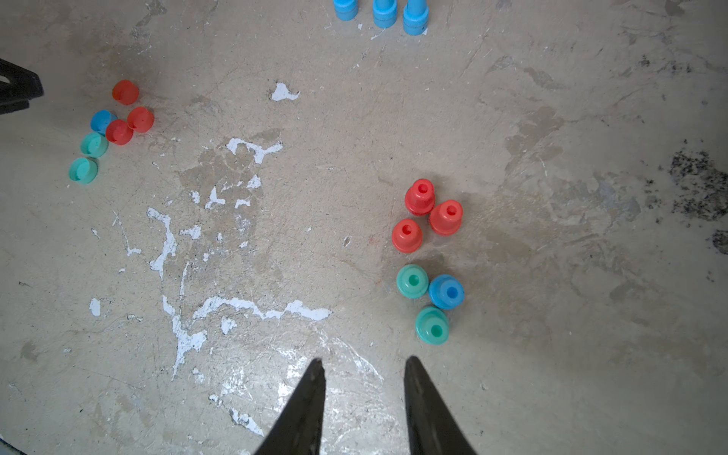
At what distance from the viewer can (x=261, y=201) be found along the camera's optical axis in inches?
9.97

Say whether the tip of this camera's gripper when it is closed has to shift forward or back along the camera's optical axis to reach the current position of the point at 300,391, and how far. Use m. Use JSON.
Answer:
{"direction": "back", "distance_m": 0.018}

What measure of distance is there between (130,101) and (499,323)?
443 mm

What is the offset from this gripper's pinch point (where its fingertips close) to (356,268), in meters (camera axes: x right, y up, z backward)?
(-0.006, 0.016, -0.134)

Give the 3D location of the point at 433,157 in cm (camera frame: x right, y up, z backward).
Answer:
(6.7, 6.1, -24.2)

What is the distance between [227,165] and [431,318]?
9.42 inches

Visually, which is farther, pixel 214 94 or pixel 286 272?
pixel 214 94

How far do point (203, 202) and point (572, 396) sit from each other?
35.6 cm

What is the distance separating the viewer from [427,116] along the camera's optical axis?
25.2 centimetres

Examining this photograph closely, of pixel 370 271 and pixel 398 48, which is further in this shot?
pixel 398 48

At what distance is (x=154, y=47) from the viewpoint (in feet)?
1.025

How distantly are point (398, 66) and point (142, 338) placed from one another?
353 mm

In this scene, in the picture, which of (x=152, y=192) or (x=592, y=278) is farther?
(x=152, y=192)

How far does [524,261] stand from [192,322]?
299mm

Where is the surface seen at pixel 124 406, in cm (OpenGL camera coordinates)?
(-21.2, -15.0, -22.8)

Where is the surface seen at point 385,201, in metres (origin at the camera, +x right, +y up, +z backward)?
(0.021, 0.022, -0.239)

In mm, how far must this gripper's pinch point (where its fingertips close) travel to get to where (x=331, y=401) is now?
143

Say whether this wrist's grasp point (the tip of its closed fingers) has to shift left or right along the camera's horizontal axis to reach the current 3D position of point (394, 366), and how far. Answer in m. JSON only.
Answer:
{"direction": "right", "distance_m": 0.025}

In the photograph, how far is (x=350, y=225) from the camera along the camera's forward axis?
0.238 m

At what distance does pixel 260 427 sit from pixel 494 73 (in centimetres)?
36.8

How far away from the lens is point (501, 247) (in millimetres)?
218

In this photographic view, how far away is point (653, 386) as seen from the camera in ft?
0.613

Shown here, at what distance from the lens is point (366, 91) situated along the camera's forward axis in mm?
266

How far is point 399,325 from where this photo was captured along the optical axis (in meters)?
0.215

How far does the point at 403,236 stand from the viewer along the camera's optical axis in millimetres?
193
